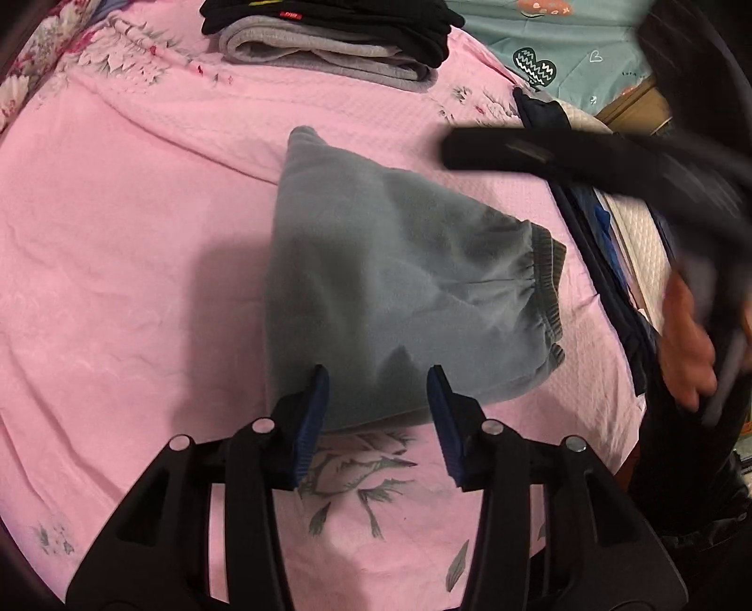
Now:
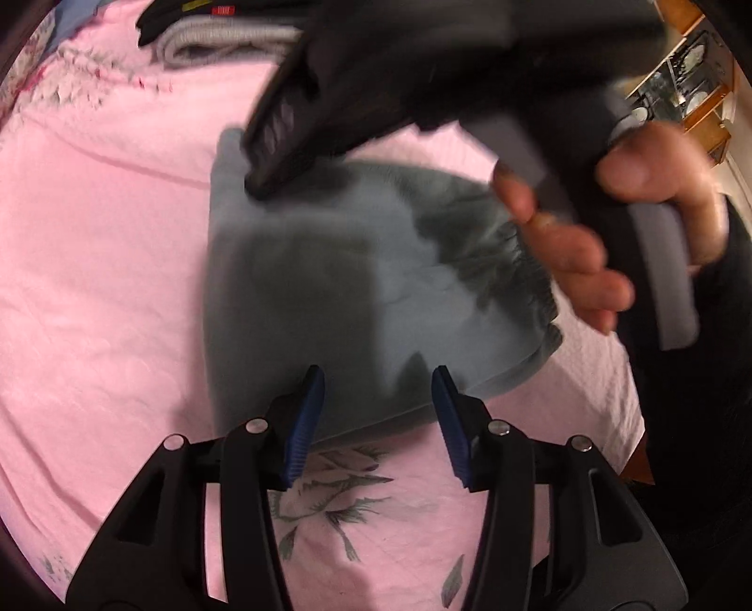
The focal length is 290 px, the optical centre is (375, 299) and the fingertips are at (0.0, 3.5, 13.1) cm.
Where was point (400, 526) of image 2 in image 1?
[419, 508]
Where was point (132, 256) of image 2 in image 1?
[189, 235]
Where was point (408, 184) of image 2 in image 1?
[453, 209]
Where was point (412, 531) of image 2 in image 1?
[429, 513]
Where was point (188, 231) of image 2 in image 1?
[249, 220]
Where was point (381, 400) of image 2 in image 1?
[407, 394]
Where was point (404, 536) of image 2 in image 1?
[422, 518]
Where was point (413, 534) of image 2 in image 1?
[430, 516]
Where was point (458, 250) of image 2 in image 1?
[486, 272]
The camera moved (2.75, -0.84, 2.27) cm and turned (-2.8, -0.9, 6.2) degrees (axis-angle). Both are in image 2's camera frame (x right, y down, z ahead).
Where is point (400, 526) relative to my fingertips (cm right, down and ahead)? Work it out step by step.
In image 1: (419, 508)
Lens distortion: too large to triangulate
Depth: about 11.9 cm
Right of the camera: about 1.3 cm
Down from the camera: about 12.1 cm
Offset = (right, down, depth) - fingertips = (1.3, 12.1, 11.9) - (0.0, 3.5, 13.1) = (1.3, 8.6, -1.2) cm
Between the fingers? no
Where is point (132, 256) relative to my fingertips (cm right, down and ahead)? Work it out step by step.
In image 1: (189, 235)
Lens distortion: too large to triangulate
Depth: about 11.9 cm
Right of the camera: about -13.7 cm
Down from the camera: about -2.4 cm
Offset = (right, down, depth) - fingertips = (-13.7, -2.4, 11.9) - (0.0, 3.5, 13.1) = (-13.7, -5.9, -1.2) cm
Between the fingers? no
